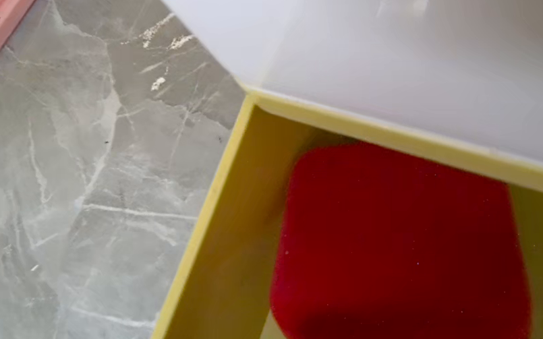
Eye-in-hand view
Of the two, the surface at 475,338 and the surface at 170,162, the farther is the surface at 170,162.
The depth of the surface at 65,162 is 21.1 cm.
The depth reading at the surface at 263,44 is 7.6 cm.
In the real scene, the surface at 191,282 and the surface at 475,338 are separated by 6.6 cm, point to point.
